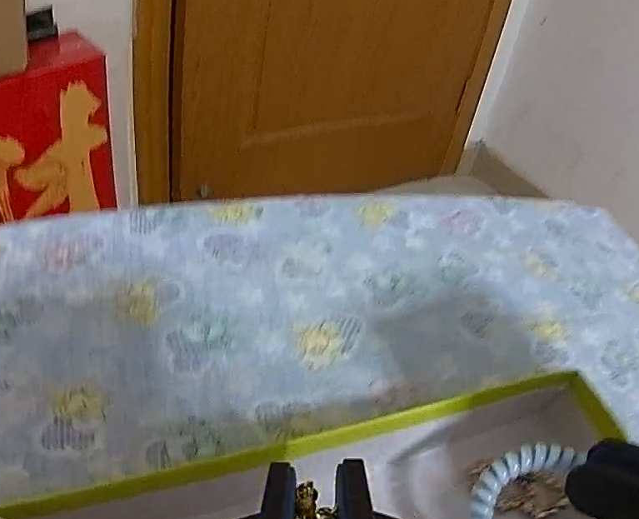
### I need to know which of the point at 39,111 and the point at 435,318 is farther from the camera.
The point at 39,111 is further away.

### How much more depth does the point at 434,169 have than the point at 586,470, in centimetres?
Roughly 128.7 centimeters farther from the camera.

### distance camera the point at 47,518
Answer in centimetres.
13.2 centimeters, roughly.

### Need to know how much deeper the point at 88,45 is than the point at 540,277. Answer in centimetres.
By about 29.8 centimeters.

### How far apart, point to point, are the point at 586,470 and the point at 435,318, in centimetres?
Roughly 13.7 centimeters.

